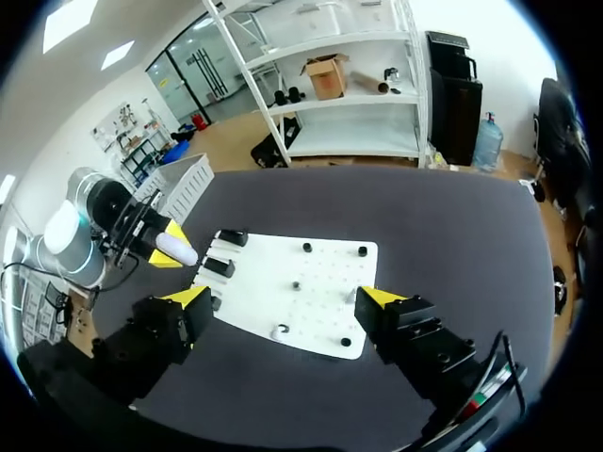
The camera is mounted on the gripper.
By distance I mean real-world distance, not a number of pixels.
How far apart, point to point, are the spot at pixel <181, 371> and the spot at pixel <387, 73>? They're about 170.4 centimetres apart.
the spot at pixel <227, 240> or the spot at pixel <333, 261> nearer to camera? Closer: the spot at pixel <333, 261>
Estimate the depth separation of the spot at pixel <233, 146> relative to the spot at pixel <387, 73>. Depth difference is 159.1 centimetres.
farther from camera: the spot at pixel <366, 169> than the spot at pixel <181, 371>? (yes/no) yes
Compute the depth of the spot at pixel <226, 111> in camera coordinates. The depth is 349.4 centimetres.
